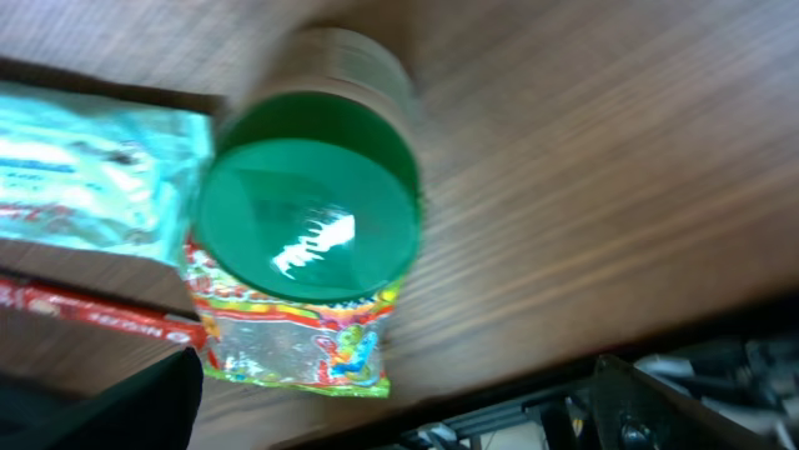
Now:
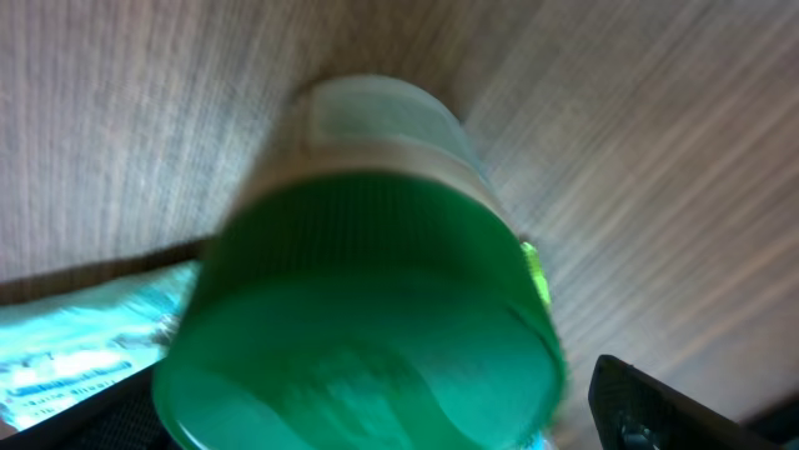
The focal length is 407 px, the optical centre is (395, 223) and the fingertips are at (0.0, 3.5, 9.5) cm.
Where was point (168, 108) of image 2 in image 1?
out of view
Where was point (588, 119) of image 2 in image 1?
[491, 133]
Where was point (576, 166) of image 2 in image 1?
[472, 160]
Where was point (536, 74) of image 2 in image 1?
[473, 87]
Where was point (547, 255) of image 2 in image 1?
[429, 214]
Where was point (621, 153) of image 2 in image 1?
[501, 163]
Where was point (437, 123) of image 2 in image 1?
[402, 91]
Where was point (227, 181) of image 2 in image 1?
[226, 60]
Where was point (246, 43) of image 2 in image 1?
out of view
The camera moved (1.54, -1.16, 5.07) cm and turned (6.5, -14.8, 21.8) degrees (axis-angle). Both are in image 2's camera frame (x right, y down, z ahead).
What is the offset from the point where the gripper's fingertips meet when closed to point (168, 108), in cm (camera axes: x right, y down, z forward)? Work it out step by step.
Same point in image 1: out of view, so can't triangulate
Depth by eye ≈ 12.0 cm
Right of the camera = (x − centre x) × depth ÷ focal length = (168 − 395) × 12.0 ÷ 407 = -6.7 cm
Down from the camera = (y − centre y) × depth ÷ focal length = (108 − 223) × 12.0 ÷ 407 = -3.4 cm
Offset = (right, down, depth) − fingertips = (-6.7, -3.4, 12.0) − (0.0, 3.5, 9.5) = (-6.7, -6.9, 2.5) cm
Is that point where the fingertips would close? no
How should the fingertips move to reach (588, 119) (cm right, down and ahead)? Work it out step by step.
Same point in image 1: (491, 133)
Lens distortion: small
With the camera's turn undone = (491, 133) rotated by (-6.5, 14.8, -21.8) degrees = (569, 122)
Parallax in x = 569 − 588 = -19 px
Pixels from centre = 569 − 395 = 174 px
Depth = (focal length × move right − pixels from centre × move ahead) ÷ parallax = (407 × 1.54 − 174 × 5.07) ÷ (-19) = (626.78 − 882.18) ÷ (-19) = -255.4 ÷ (-19) = 13.4 cm
Right of the camera = (x − centre x) × depth ÷ focal length = (588 − 395) × 13.4 ÷ 407 = 6.4 cm
Down from the camera = (y − centre y) × depth ÷ focal length = (119 − 223) × 13.4 ÷ 407 = -3.4 cm
Offset = (right, down, depth) − fingertips = (6.4, -3.4, 13.4) − (0.0, 3.5, 9.5) = (6.4, -6.9, 3.9) cm
Is that point where the fingertips would close? no
